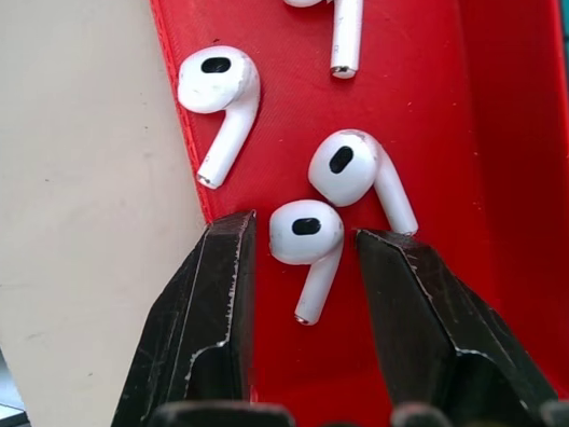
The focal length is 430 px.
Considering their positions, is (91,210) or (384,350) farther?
(91,210)

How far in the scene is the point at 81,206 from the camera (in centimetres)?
11.3

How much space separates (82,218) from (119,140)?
0.023m

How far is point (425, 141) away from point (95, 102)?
0.087 metres

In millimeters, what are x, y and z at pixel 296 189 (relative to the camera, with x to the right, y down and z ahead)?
(3, -6, 110)

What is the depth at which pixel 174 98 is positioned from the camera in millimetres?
106

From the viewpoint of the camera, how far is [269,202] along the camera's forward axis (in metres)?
0.110

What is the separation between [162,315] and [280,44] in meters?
0.073

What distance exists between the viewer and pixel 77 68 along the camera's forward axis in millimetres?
108

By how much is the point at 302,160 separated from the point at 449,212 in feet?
0.141

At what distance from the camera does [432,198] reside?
115 millimetres

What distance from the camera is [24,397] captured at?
119 mm

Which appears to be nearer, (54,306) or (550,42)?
(550,42)

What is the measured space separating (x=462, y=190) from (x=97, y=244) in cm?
10.0

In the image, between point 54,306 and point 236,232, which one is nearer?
point 236,232

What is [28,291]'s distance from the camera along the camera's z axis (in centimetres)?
11.5

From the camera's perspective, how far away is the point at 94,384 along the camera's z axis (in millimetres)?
121

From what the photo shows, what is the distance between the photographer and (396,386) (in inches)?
3.04

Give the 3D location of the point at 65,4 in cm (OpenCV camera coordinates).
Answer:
(-5.6, -5.3, 10.6)

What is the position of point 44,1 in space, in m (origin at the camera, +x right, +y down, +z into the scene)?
(-0.061, -0.054, 0.105)
